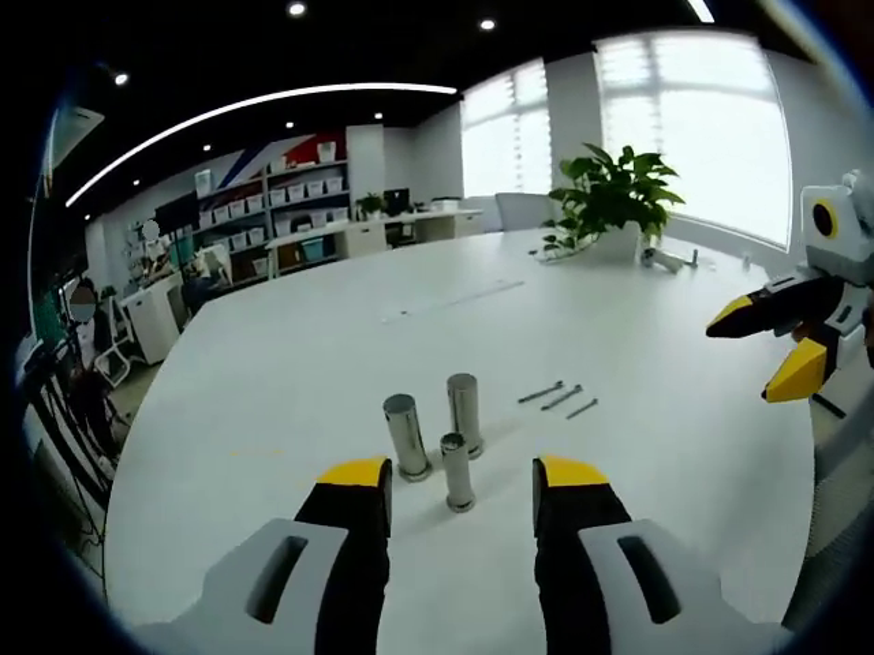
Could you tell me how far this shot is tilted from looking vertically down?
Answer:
65 deg
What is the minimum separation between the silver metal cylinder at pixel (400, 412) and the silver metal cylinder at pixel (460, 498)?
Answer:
25 millimetres
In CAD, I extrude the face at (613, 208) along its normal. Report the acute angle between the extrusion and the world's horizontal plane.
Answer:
22 deg
